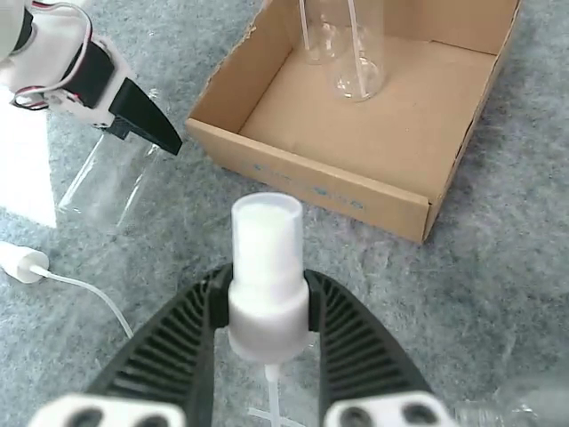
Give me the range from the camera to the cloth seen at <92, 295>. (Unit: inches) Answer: not in view
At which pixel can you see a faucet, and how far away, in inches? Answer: no faucet in view
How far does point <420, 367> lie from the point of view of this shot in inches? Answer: ~8.3 inches
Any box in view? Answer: yep
